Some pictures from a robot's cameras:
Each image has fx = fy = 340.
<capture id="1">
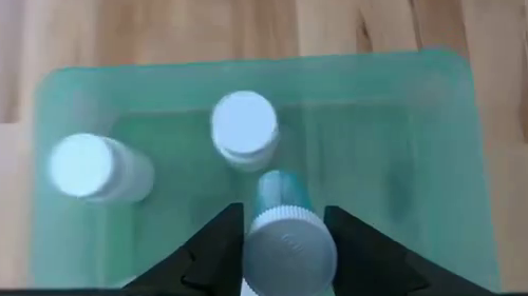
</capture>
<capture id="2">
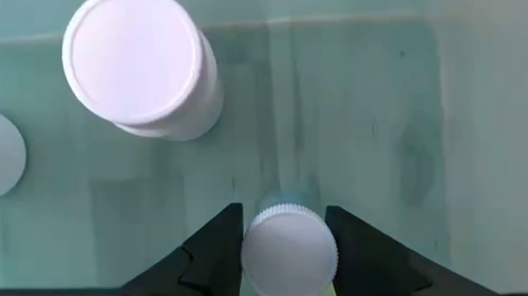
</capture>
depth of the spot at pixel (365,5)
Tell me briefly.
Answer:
Its depth is about 15.9 cm.
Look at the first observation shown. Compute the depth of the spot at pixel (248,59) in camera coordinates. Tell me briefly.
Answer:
Roughly 27.4 cm from the viewpoint.
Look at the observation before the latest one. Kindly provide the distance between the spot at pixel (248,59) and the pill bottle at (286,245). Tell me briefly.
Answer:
I'd say 21.1 cm.
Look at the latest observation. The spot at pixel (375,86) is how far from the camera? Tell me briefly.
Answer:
It's roughly 15.9 cm from the lens.
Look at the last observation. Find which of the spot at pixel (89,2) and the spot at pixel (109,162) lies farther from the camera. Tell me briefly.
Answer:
My answer is the spot at pixel (109,162).
